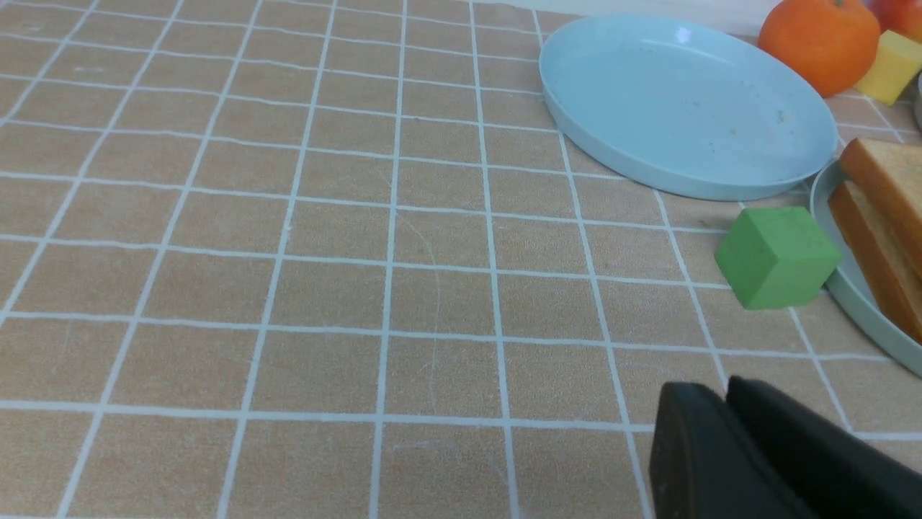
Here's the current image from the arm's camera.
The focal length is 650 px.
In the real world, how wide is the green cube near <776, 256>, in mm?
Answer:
48 millimetres
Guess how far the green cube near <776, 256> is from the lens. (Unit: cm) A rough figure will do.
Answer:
29 centimetres
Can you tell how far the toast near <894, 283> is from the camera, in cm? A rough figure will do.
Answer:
31 centimetres
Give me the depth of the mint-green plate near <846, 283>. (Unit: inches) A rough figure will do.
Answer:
12 inches
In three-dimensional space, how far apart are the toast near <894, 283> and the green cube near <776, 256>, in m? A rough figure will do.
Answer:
0.07 metres
